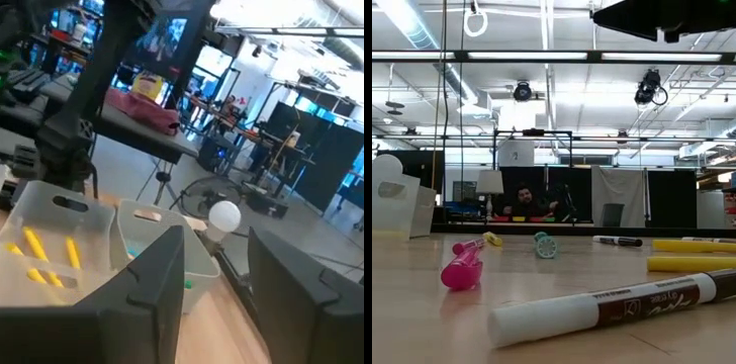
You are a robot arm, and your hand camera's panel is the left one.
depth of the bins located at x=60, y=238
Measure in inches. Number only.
21.2

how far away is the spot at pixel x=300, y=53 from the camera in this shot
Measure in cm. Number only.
474.3

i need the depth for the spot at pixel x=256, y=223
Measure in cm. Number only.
385.0

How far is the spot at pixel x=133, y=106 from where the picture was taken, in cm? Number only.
98.0

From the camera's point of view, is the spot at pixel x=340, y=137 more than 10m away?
Nope.

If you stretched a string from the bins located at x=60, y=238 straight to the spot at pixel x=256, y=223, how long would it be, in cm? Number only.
350.5

